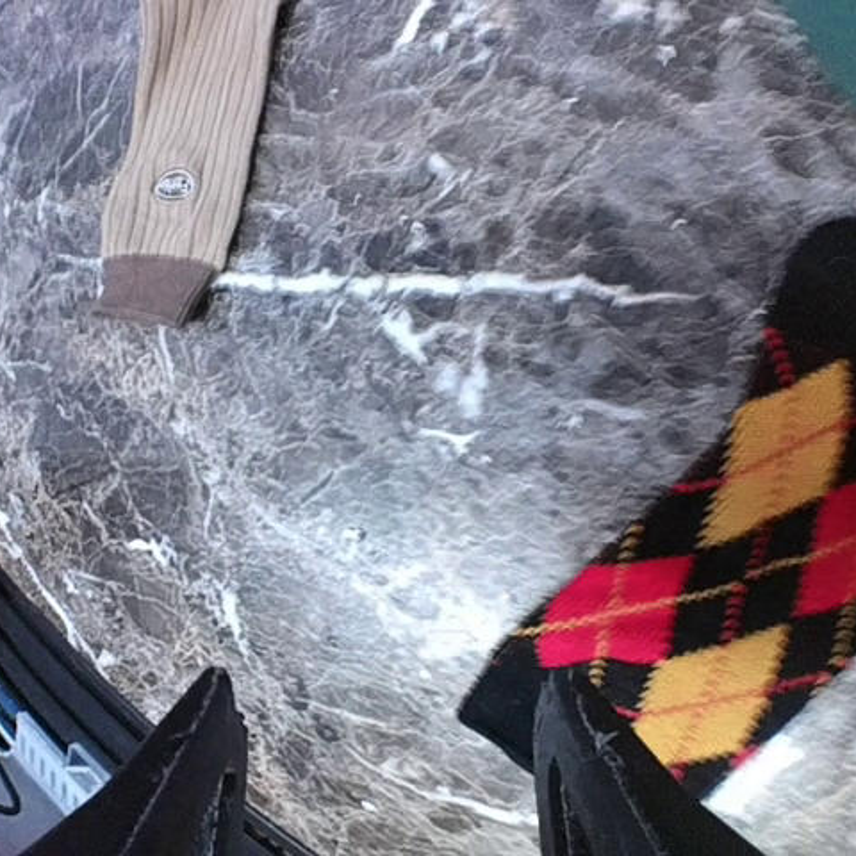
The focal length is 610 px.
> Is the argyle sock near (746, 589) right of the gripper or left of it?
It's right for the argyle sock near (746, 589).
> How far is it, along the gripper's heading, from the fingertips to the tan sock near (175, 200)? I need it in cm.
The tan sock near (175, 200): 18.0cm.
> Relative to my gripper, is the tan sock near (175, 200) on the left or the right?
Left, judging by the image.
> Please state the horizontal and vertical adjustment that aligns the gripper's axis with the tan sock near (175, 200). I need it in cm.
Go 8.6cm left and 7.3cm up.
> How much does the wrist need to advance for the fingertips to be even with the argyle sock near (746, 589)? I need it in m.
0.043m more.
